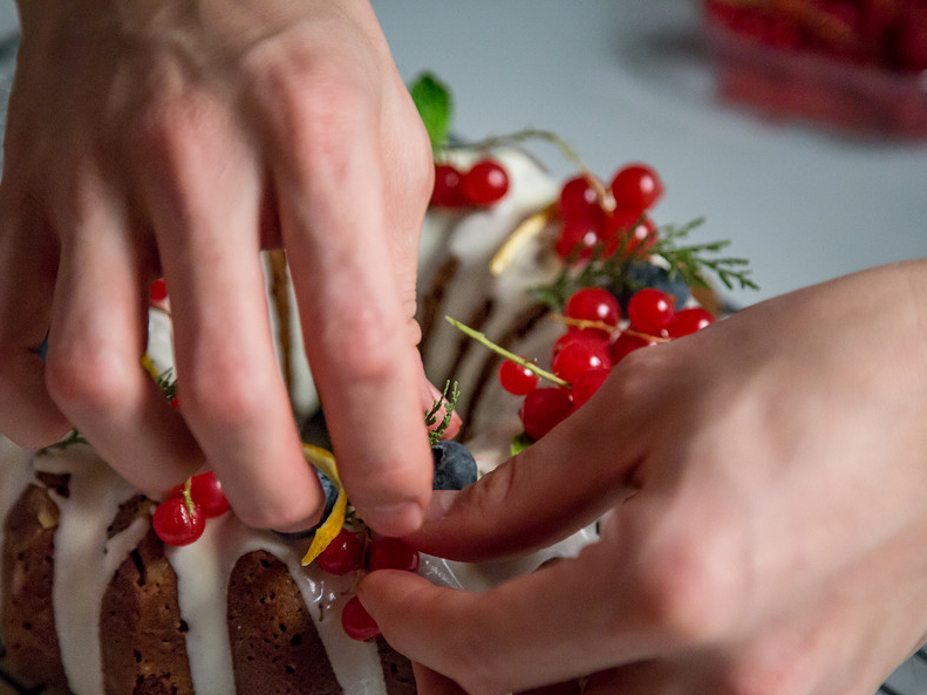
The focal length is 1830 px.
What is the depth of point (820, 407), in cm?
31.3
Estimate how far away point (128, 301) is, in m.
0.32
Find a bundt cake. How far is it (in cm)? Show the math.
Location: (243, 585)
Opposite edges: (21, 673), (648, 243)
Apparent span = √((648 - 21)² + (673 - 243)²) = 760 px
True span ≈ 17.5 cm
Distance from the camera = focal length × true span / apparent span = 1830 × 17.5 / 760 = 42.1 cm
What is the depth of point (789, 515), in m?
0.31
